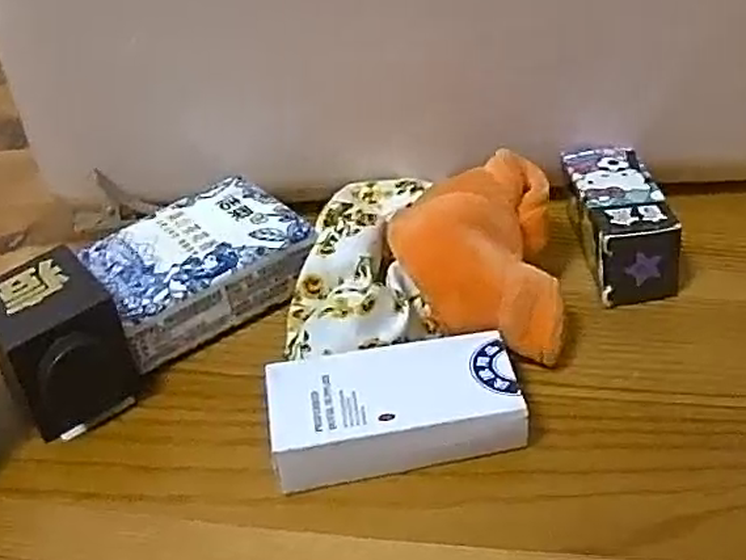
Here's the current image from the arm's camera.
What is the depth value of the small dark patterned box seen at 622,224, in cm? 25.7
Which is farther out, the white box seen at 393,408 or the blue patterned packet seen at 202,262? blue patterned packet
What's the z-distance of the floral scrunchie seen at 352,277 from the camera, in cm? 24.9
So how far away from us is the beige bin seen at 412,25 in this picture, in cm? 26.3
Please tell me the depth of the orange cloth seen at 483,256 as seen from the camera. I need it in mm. 241
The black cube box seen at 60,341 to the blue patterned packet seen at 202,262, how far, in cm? 4.8
